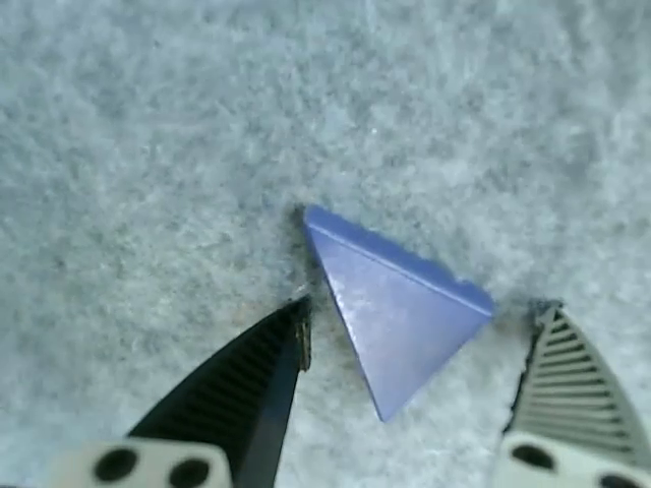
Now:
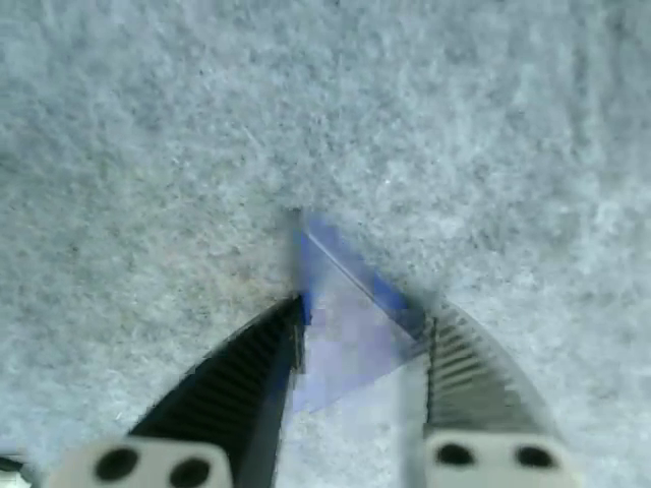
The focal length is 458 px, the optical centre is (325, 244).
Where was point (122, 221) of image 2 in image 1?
[103, 223]
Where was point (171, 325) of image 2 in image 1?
[172, 332]
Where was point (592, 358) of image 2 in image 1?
[636, 300]
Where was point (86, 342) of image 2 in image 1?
[89, 363]
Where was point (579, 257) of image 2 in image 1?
[601, 183]
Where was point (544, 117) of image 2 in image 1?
[534, 24]
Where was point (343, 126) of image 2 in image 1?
[314, 74]
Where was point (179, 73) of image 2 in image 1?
[132, 46]
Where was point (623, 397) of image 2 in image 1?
out of view
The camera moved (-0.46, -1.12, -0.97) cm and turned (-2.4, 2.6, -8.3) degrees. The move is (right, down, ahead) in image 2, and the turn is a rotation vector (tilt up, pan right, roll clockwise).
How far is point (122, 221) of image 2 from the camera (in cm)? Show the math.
Same point in image 1: (103, 223)
Lens distortion: small
Without the rotation = (103, 223) rotated by (2.4, -2.6, 8.3) degrees = (83, 169)
Shift in y = 169 - 221 = -52 px
Pixels from centre = 169 - 244 = -75 px
Depth = (focal length * move down - pixels from centre * move ahead) / shift = (458 * (-1.12) - (-75) * (-0.97)) / (-52) = (-512.96 - 72.75) / (-52) = -585.71 / (-52) = 11.3 cm
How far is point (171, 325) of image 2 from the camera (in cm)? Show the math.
Same point in image 1: (172, 332)
Lens distortion: small
Without the rotation = (172, 332) rotated by (2.4, -2.6, 8.3) degrees = (140, 289)
Shift in y = 289 - 325 = -36 px
Pixels from centre = 289 - 244 = 45 px
Depth = (focal length * move down - pixels from centre * move ahead) / shift = (458 * (-1.12) - 45 * (-0.97)) / (-36) = (-512.96 - (-43.65)) / (-36) = -469.31 / (-36) = 13.0 cm
